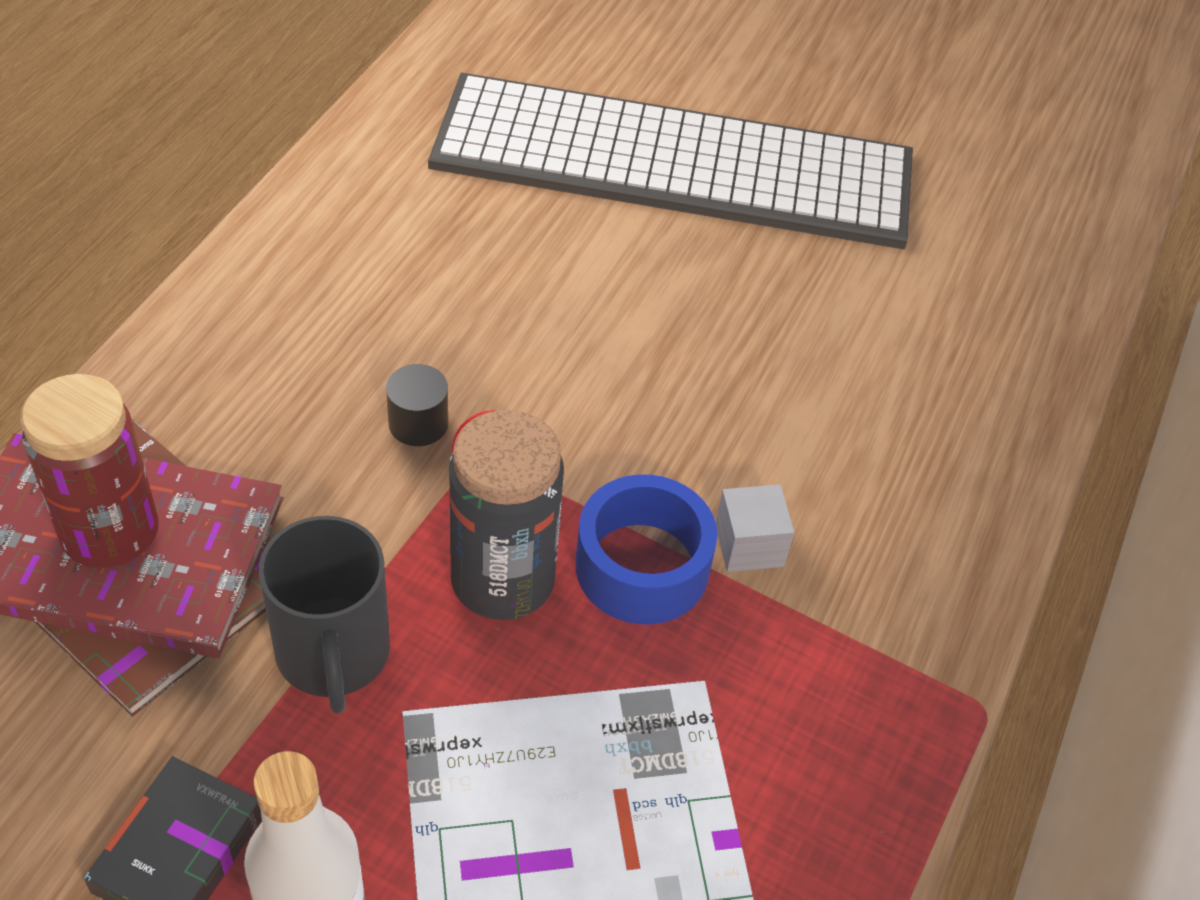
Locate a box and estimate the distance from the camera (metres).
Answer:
(176, 839), 0.923 metres

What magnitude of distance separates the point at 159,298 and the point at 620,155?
427 millimetres

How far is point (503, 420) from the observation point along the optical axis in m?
0.984

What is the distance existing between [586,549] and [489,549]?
0.283 ft

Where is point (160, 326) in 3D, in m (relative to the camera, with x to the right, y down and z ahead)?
(-0.357, -0.100, 1.218)

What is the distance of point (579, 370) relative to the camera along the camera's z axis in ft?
4.004

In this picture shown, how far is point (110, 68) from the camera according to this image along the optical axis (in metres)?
2.411

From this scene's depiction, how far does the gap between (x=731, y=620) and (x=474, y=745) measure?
208 mm

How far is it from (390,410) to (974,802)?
92.5 cm

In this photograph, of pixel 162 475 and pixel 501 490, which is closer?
pixel 501 490

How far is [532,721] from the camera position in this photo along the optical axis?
1019 mm

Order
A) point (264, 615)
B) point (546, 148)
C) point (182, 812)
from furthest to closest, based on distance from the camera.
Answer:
1. point (546, 148)
2. point (264, 615)
3. point (182, 812)

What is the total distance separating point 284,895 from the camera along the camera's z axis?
2.559 feet

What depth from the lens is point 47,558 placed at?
3.414ft

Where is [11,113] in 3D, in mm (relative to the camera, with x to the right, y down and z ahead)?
(-913, -522, 2327)

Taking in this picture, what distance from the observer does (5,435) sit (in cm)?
193.9

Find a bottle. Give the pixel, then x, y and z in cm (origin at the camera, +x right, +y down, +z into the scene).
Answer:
(299, 838), at (-15.1, 19.5, 75.2)

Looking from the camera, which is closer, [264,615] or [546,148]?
[264,615]

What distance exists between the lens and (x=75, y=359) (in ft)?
6.650
